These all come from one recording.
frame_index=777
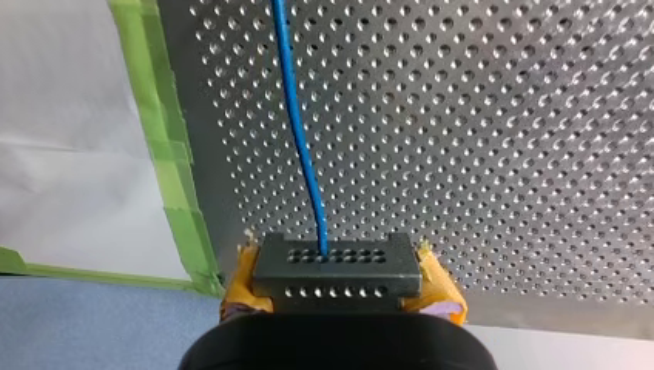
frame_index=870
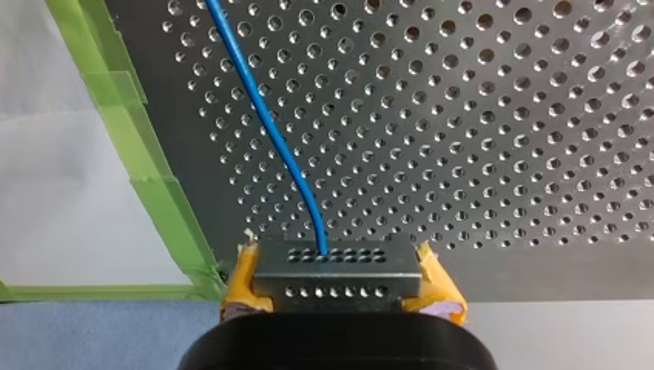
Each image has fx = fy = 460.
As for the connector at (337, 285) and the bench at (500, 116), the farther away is the bench.
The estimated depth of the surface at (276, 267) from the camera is 12 cm.
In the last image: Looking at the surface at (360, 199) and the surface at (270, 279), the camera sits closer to the surface at (270, 279).
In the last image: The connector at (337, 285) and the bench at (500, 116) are 22 cm apart.
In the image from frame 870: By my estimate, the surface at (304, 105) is 31 cm from the camera.
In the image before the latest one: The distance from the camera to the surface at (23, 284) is 66 cm.
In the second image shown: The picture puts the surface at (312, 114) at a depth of 32 cm.
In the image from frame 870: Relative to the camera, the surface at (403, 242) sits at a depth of 12 cm.
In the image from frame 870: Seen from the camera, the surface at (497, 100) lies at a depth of 29 cm.
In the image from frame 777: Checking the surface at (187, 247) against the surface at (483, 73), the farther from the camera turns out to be the surface at (187, 247).
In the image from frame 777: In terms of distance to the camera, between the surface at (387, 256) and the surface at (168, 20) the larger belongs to the surface at (168, 20).
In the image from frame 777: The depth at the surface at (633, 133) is 37 cm.
